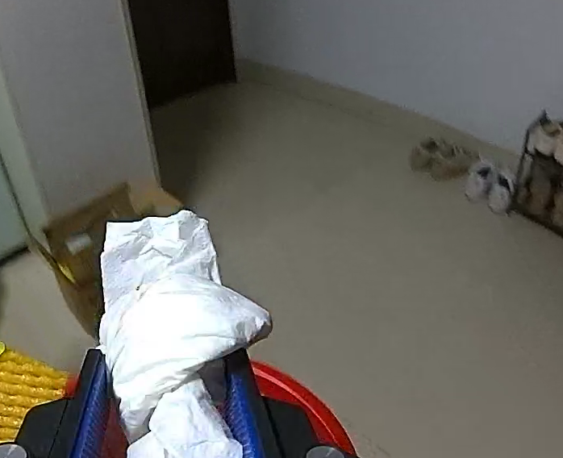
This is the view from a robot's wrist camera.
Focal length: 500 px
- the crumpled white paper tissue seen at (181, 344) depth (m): 0.1
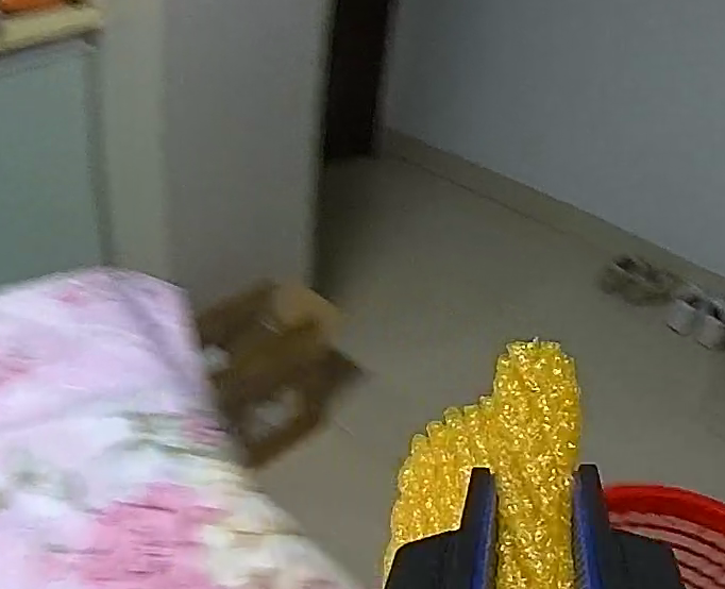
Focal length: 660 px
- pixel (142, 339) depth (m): 0.4
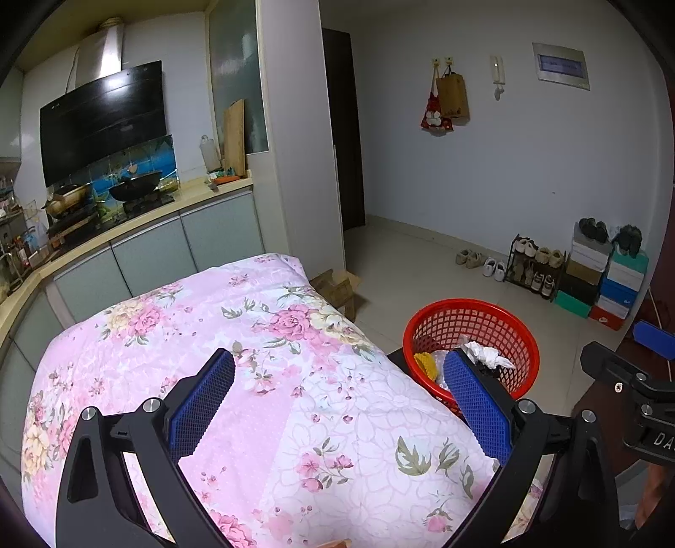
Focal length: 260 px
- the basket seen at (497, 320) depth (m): 0.4
